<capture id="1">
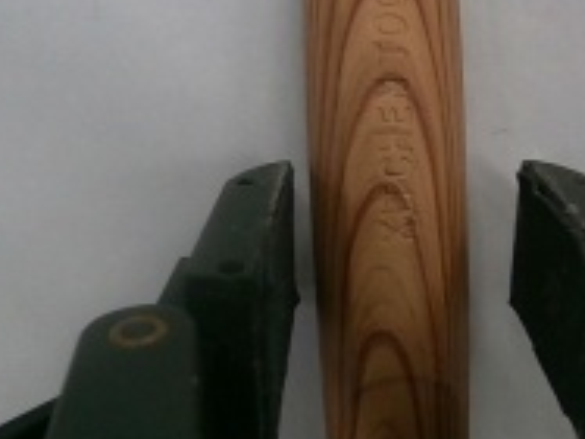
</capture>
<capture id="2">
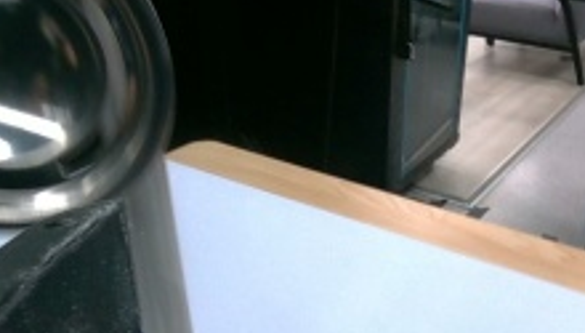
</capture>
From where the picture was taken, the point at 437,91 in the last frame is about 199.1 centimeters away.
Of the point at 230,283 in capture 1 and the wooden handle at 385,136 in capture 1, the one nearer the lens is the point at 230,283 in capture 1.
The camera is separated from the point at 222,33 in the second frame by 143.0 centimeters.
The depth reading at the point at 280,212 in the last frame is 53.0 centimeters.
